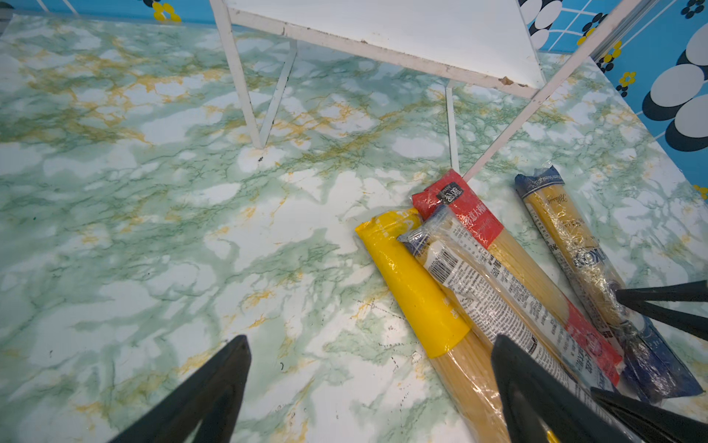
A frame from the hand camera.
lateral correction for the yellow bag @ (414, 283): right: 5.0 centimeters
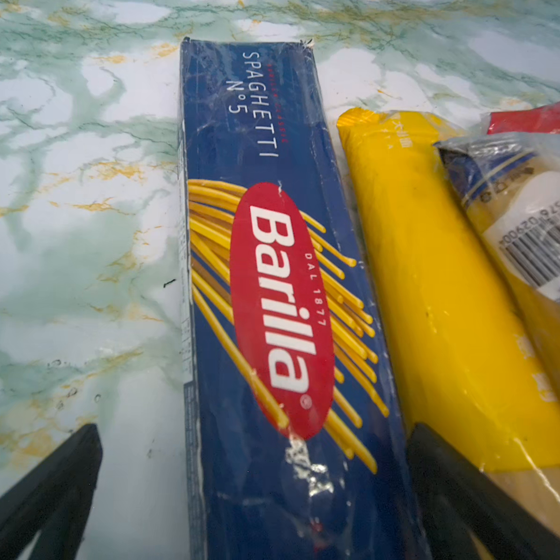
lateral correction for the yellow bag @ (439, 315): right: 7.1 centimeters
